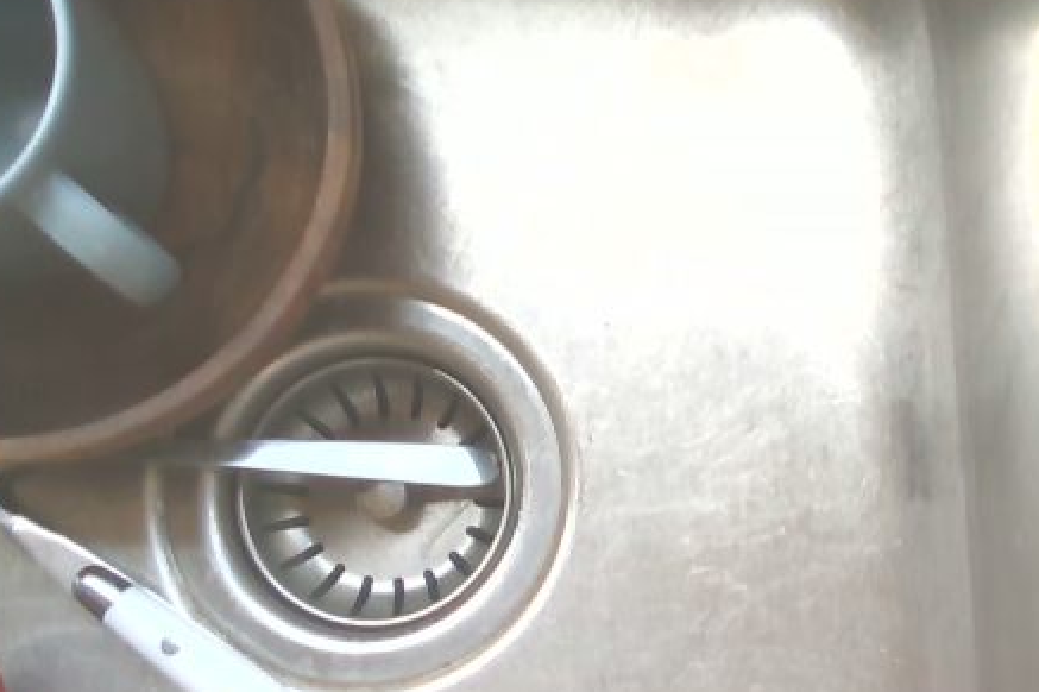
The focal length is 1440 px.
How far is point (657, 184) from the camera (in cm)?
39.5
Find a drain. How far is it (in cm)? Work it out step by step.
Pixel: (381, 555)
Edges: (349, 361), (401, 622)
Span in pixels = √((401 - 349)² + (622 - 361)²) = 266 px
Real span ≈ 7.2 cm
Depth = focal length × real span / span in pixels = 1440 × 7.2 / 266 = 39.0 cm
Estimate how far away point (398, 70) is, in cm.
39.6
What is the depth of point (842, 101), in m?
0.394
